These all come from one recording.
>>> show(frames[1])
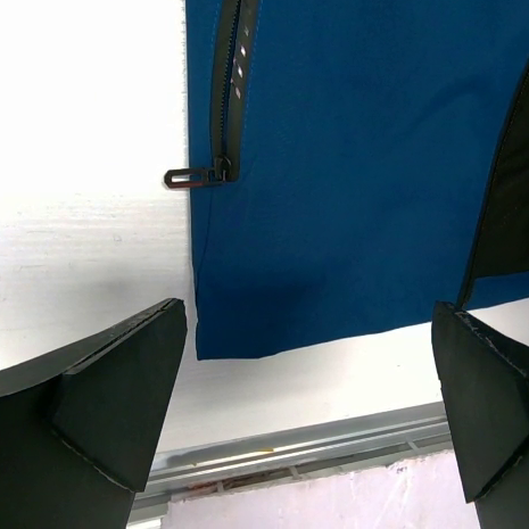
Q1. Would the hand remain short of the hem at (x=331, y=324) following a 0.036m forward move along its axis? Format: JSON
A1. {"result": true}

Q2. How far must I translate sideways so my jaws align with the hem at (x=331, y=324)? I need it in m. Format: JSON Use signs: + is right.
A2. {"right_m": 0.010}

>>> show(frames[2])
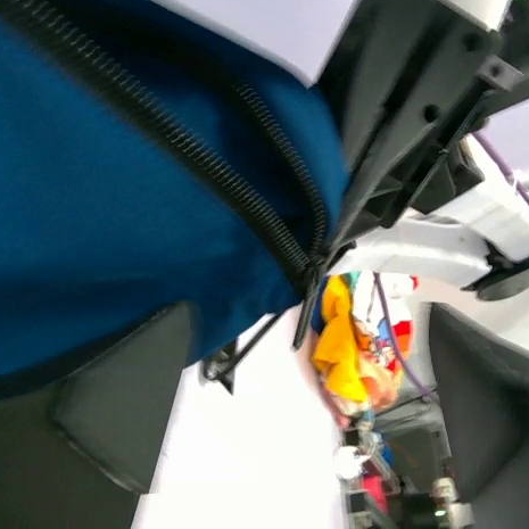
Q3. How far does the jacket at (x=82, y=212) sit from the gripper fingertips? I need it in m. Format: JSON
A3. {"result_m": 0.073}

